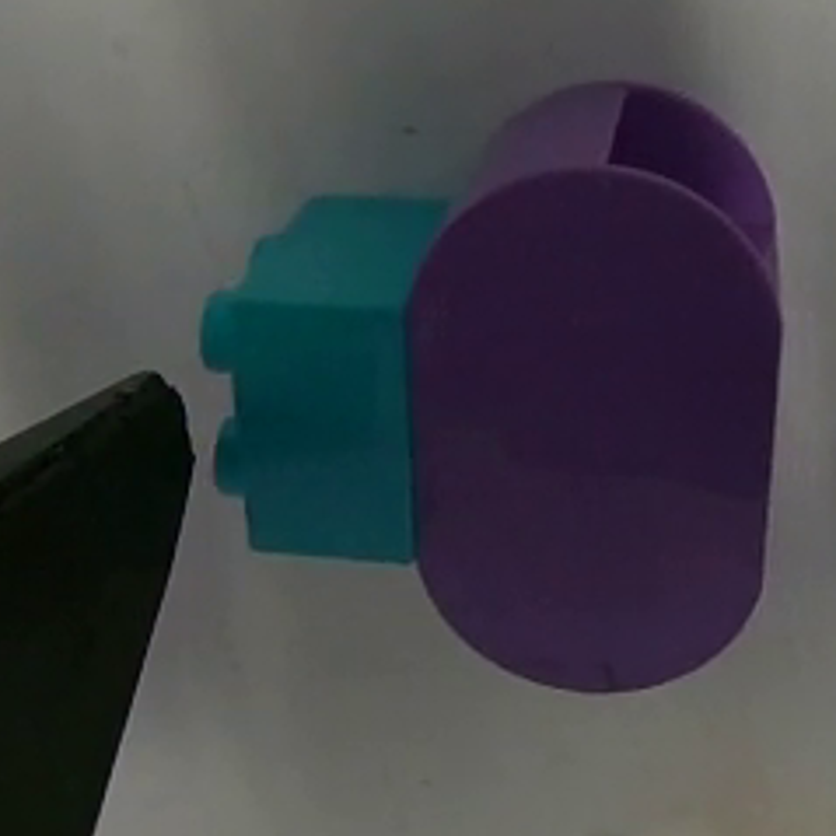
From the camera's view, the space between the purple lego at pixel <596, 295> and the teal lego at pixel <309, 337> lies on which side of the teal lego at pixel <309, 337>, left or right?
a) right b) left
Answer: a)
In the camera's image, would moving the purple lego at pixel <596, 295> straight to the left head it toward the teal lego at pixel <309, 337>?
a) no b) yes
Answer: b)
